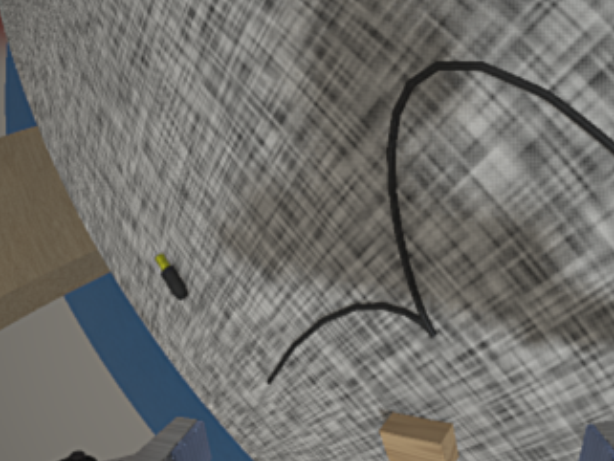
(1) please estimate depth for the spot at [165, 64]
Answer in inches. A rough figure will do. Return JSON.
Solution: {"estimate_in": 10}
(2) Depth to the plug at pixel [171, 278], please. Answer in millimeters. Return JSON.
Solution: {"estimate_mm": 311}
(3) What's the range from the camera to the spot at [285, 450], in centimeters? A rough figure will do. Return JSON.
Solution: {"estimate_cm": 32}
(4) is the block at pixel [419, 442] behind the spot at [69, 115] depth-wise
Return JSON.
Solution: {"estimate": false}
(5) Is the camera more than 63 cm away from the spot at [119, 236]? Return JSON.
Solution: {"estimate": false}
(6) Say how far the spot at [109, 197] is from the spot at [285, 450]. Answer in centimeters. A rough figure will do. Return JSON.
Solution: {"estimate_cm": 28}
